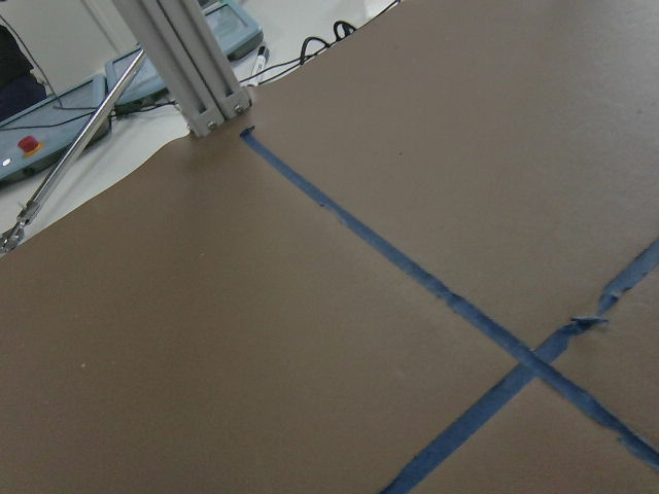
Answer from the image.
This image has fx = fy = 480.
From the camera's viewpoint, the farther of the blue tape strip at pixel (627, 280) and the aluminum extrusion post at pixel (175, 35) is the aluminum extrusion post.
